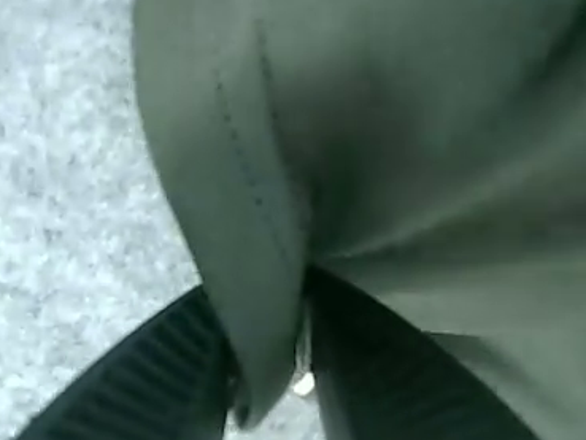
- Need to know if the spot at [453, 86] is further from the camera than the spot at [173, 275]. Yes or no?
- no
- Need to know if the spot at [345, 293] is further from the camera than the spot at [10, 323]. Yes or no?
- no
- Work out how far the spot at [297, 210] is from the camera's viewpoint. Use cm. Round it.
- The camera is 13 cm from the spot at [297, 210].
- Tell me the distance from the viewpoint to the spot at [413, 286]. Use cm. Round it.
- Approximately 14 cm.
